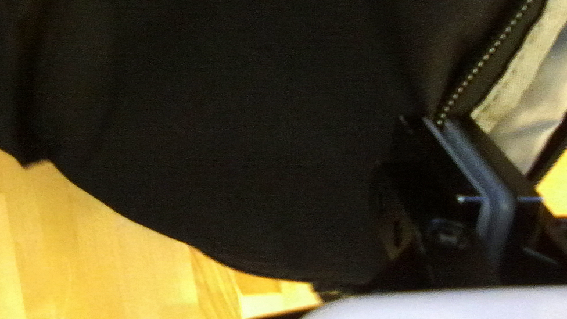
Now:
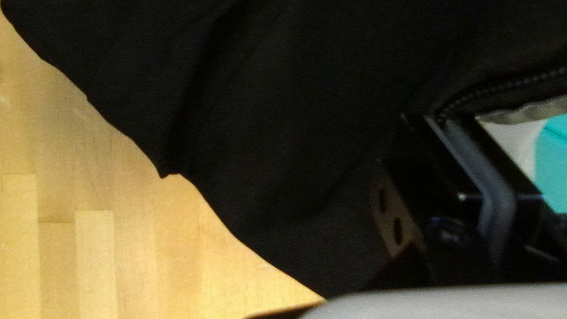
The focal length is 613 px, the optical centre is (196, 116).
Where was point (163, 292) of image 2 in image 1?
[51, 256]
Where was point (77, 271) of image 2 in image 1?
out of view
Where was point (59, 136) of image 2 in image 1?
out of view
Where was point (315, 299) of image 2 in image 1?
[163, 244]
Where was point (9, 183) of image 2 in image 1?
out of view
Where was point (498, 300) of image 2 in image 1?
on the gripper
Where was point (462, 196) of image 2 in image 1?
on the gripper
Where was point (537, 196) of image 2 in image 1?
on the gripper
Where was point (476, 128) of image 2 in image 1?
on the gripper
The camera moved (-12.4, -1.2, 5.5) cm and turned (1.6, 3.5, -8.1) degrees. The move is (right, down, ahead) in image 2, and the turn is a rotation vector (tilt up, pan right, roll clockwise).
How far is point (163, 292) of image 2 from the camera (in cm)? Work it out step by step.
In image 1: (51, 256)
Lens distortion: small
Without the rotation = (51, 256) rotated by (-1.6, -3.5, 8.1) degrees = (-10, 252)
Disparity in x = -10 - 163 = -173 px
Pixels from centre = -10 - 196 = -206 px
Depth = (focal length * move right - pixels from centre * move ahead) / disparity = (613 * (-12.4) - (-206) * 5.5) / (-173) = (-7601.2 - (-1133)) / (-173) = -6468.2 / (-173) = 37.4 cm
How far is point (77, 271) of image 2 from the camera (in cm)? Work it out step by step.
In image 1: out of view, so can't triangulate
Depth: about 39.3 cm
